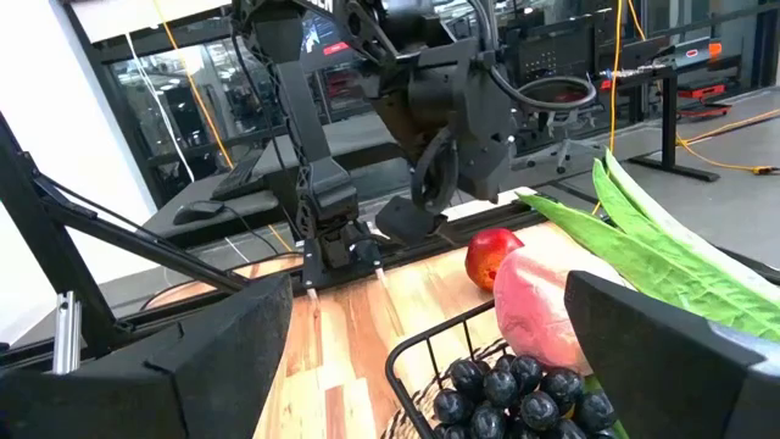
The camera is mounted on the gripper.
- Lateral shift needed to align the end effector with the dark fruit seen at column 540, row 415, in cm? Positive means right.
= 5.6
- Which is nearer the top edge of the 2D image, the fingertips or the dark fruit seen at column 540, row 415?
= the fingertips
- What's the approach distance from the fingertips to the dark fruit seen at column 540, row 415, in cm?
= 4.2
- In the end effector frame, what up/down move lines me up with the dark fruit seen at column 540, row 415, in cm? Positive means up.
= -9.3
